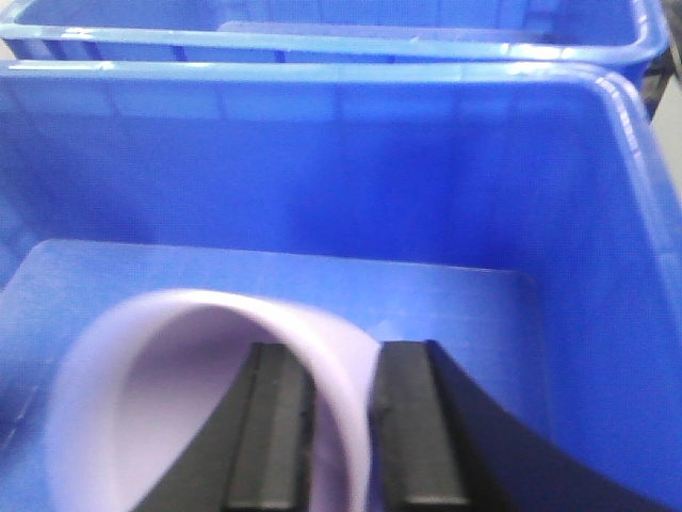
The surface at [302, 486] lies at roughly 78 millimetres from the camera.
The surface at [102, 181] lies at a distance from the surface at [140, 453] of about 262 millimetres.
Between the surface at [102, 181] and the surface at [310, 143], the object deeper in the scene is the surface at [102, 181].
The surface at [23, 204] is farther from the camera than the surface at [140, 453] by 248 millimetres.
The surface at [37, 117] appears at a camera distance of 327 millimetres.
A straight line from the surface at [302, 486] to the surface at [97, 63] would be 291 millimetres long.
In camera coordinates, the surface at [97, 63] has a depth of 300 millimetres.
